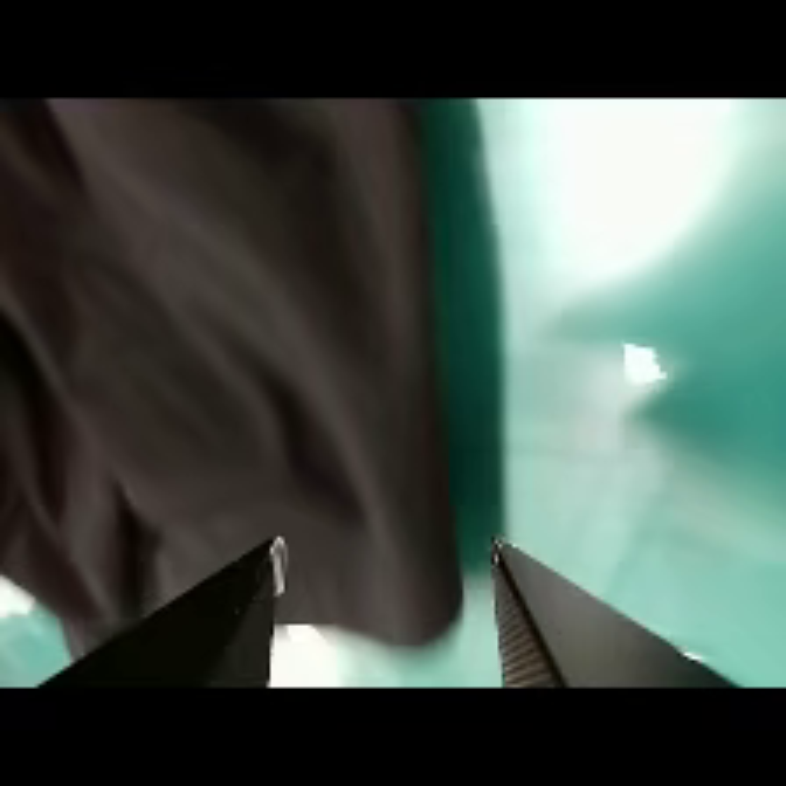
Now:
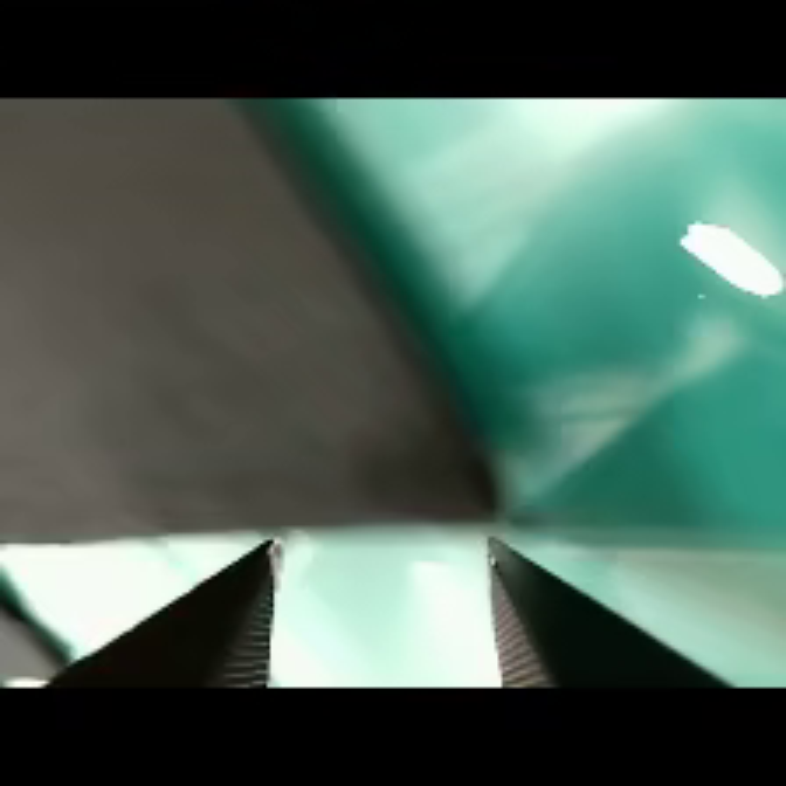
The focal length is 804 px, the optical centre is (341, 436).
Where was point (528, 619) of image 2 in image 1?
on the gripper
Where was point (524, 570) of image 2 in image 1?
on the gripper
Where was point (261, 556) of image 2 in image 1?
on the gripper
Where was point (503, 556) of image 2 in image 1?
on the gripper
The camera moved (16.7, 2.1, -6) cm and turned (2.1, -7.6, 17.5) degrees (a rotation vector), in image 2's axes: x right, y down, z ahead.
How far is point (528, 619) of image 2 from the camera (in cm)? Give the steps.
Same point in image 1: it moves with the camera, so can't triangulate
Depth ≈ 13.3 cm
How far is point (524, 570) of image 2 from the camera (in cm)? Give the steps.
Same point in image 1: it moves with the camera, so can't triangulate
Depth ≈ 14.6 cm
